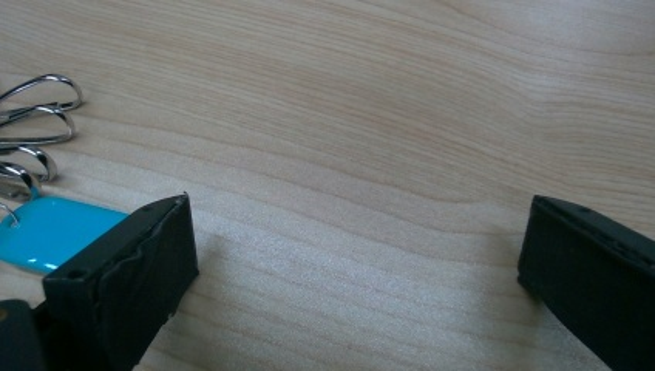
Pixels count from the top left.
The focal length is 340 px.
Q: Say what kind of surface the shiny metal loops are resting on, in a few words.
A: on a light wood-grain surface
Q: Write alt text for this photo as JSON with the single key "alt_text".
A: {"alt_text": "Two black gripper fingers above a light wood-grain surface, with metal loops and a glossy blue item at the left edge."}
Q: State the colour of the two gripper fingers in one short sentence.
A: The gripper fingers are black.
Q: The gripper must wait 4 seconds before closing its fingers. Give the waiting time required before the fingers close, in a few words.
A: 4 seconds
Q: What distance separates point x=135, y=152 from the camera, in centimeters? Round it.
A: Around 11cm.
